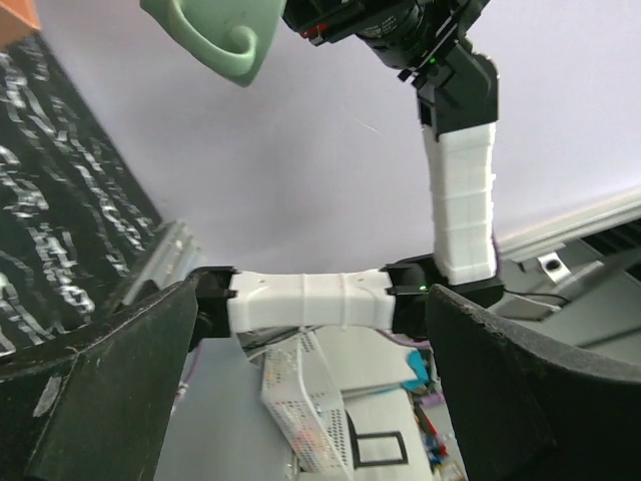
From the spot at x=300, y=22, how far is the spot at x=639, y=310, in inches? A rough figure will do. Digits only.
156
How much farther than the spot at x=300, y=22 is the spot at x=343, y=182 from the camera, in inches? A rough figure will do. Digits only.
18
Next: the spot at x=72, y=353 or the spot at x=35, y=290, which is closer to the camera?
spot at x=72, y=353
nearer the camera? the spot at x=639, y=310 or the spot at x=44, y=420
spot at x=44, y=420
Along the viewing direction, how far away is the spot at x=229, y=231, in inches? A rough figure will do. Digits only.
30
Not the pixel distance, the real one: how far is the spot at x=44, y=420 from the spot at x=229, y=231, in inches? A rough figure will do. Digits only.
28
